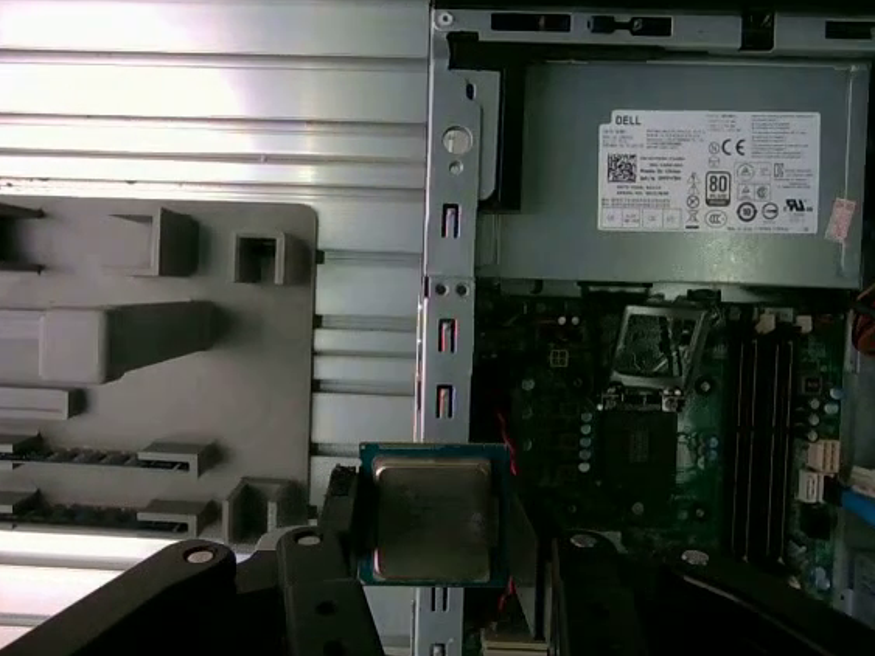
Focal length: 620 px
[INFO] the grey power supply long side: 11.8 cm.
[INFO] the grey power supply width (real): 7.7 cm.
[INFO] estimated depth of the grey power supply: 21.6 cm.
[INFO] estimated depth of the grey fixture plate: 26.5 cm.
